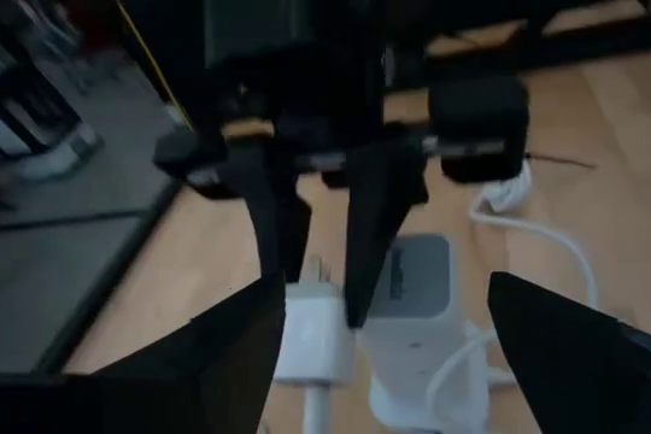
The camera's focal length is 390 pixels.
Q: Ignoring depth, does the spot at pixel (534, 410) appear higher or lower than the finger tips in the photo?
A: lower
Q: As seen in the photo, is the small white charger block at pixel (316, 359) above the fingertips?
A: no
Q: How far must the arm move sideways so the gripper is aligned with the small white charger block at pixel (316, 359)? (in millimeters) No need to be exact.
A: 23 left
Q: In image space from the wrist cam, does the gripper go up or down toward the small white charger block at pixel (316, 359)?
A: down
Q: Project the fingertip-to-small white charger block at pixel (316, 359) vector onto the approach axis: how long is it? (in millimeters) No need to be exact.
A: 26
